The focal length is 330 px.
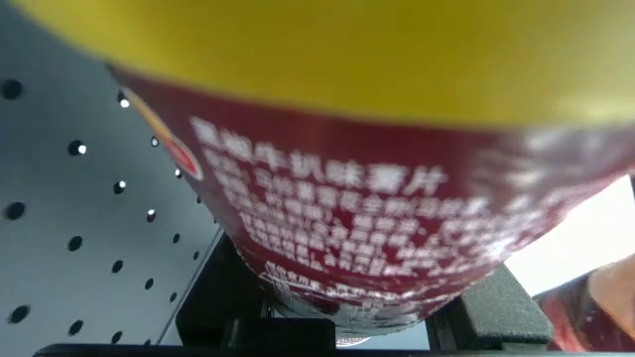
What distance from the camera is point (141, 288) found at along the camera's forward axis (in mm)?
145

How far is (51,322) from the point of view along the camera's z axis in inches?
4.27

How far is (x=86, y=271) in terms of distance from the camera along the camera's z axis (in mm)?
116

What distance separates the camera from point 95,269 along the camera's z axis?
120 mm

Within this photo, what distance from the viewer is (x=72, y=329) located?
4.64 inches

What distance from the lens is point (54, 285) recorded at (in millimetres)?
106

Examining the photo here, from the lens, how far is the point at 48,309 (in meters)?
0.106
